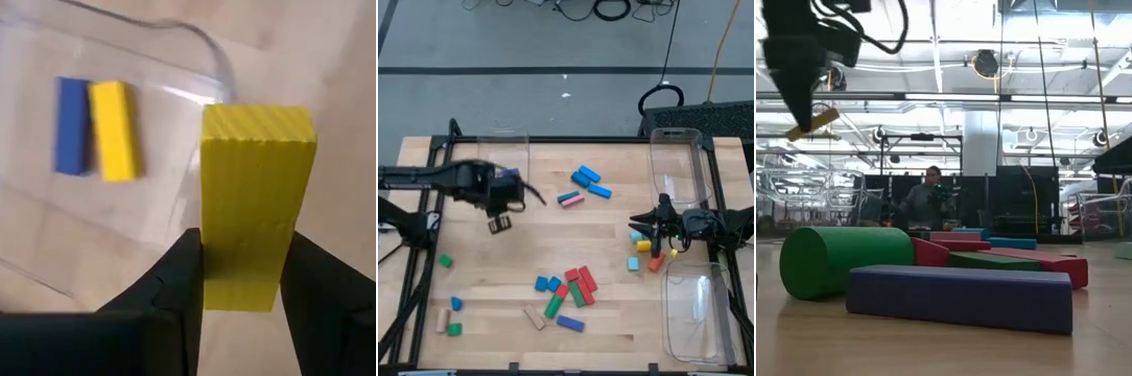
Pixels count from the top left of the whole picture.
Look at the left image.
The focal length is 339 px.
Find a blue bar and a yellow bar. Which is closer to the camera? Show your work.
Blue bar: at (72, 124), depth ≈ 26.0 cm
Yellow bar: at (257, 204), depth ≈ 7.7 cm
Comparison: 7.7 < 26.0
Closer to the camera: yellow bar
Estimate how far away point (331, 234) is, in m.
0.25
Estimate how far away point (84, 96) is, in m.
0.26
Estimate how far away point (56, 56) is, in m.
0.27
